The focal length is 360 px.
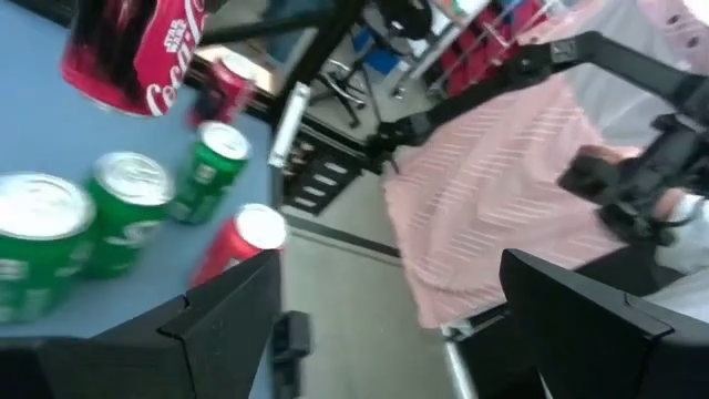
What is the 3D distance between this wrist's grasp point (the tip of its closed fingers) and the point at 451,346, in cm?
215.9

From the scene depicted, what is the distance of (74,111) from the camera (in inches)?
17.29

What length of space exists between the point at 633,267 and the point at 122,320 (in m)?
1.630

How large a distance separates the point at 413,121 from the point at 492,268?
1422mm

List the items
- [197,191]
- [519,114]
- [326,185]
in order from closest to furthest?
1. [197,191]
2. [326,185]
3. [519,114]

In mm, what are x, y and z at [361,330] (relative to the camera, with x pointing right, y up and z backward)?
(17, -607, -1708)

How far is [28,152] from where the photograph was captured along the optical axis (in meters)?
0.377

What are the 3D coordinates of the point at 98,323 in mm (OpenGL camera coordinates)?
(-238, -109, -324)

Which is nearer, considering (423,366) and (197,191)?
(197,191)

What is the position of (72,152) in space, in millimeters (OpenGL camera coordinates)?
(-329, 59, -409)

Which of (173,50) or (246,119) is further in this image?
(246,119)

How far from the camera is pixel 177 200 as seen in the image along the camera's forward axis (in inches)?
15.83

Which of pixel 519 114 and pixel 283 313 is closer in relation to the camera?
pixel 283 313

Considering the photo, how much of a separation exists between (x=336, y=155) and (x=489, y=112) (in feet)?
6.414

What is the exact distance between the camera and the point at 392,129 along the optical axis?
77.1 cm

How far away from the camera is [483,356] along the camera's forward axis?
190.1 cm

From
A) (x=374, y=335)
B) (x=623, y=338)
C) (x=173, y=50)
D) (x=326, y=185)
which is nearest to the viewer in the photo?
(x=623, y=338)

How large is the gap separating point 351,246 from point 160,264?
169.2 cm

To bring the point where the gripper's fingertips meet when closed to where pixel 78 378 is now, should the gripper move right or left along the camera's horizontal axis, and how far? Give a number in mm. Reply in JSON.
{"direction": "left", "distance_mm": 41}

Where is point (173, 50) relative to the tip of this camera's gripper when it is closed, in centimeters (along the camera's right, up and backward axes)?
(-13.9, 12.6, -13.8)

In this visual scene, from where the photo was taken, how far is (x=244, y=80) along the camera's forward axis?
1.633 ft

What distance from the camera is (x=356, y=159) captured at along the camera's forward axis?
0.775 m

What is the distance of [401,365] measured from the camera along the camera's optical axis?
5.704 feet

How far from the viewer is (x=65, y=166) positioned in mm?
394

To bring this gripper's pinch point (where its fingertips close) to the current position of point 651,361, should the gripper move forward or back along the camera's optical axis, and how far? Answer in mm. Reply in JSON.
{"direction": "back", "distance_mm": 51}

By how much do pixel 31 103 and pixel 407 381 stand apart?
1.724 m

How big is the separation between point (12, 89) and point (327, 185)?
0.532 metres
